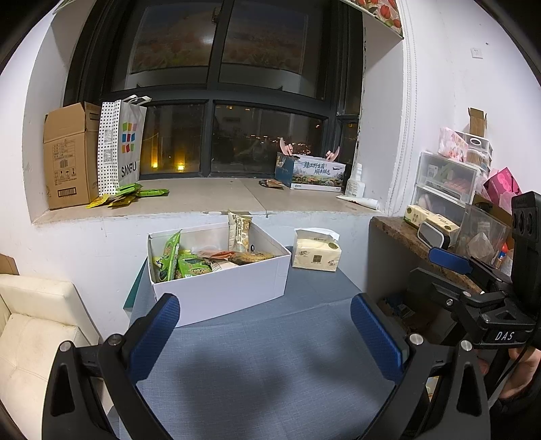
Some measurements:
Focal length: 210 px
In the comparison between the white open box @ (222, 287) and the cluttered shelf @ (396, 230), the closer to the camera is the white open box.
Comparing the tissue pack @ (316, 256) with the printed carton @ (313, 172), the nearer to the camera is the tissue pack.
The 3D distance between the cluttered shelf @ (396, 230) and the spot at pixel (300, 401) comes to 67 cm.
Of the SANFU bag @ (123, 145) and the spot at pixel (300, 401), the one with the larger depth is the SANFU bag @ (123, 145).
